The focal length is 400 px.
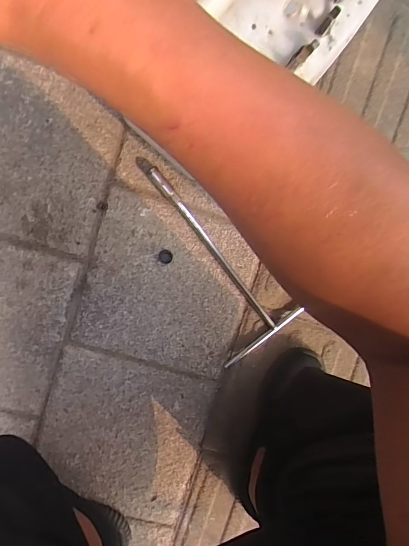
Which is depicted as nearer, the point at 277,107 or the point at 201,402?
the point at 277,107

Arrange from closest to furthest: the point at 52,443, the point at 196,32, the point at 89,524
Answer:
the point at 196,32, the point at 89,524, the point at 52,443

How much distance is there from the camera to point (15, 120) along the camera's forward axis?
1.816ft

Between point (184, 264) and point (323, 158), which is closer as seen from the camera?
point (323, 158)

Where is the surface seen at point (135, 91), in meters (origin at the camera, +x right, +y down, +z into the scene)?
(-0.026, -0.068, 0.150)

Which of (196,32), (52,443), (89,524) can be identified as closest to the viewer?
(196,32)

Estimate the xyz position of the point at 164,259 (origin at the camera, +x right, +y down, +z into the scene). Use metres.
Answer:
(-0.060, -0.020, 0.595)

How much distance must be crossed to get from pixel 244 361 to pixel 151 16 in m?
0.548

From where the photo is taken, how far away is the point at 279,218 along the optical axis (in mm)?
172

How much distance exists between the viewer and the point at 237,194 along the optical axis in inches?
6.79

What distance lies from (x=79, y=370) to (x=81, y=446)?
0.396 feet

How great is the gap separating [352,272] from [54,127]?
51.7 cm

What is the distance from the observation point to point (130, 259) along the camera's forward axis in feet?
1.956

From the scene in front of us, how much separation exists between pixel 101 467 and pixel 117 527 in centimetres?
9.3

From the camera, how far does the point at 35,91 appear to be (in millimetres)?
550

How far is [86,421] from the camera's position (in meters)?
0.615

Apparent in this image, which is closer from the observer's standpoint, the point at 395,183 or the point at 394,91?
the point at 395,183

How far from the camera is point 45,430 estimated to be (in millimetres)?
610

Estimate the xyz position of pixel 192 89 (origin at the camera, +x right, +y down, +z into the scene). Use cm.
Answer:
(-0.4, -6.8, 14.9)

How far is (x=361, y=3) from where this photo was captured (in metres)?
0.325

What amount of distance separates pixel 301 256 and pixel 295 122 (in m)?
0.057

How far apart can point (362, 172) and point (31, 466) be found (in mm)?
541

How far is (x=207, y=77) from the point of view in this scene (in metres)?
0.149
